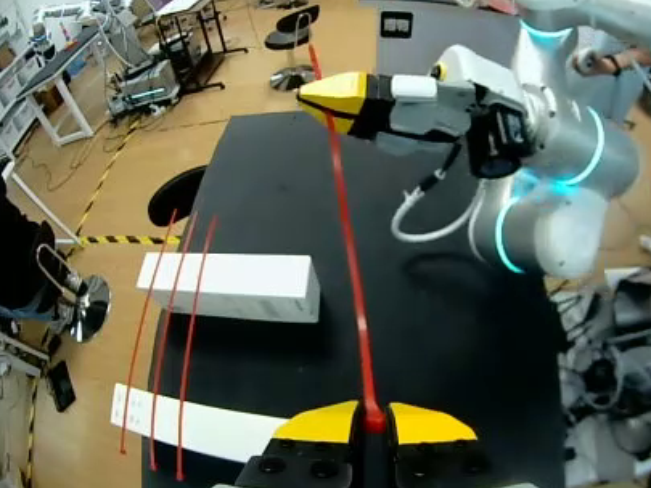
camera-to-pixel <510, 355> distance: 45.7 centimeters
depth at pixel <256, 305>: 48.3 centimeters
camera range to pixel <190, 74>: 240.1 centimeters
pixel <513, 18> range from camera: 118.7 centimeters
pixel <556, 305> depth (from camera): 105.4 centimeters
